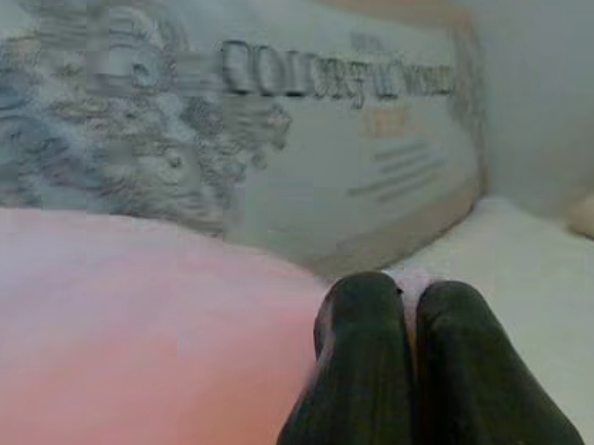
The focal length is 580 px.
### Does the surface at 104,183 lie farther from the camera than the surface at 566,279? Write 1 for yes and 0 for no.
0

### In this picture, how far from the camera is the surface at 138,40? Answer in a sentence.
The camera is 550 mm from the surface at 138,40.

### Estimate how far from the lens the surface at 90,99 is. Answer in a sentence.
It's 511 mm away.

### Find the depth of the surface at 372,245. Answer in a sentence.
The surface at 372,245 sits about 822 mm away.

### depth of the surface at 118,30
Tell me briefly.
Looks like 535 mm.

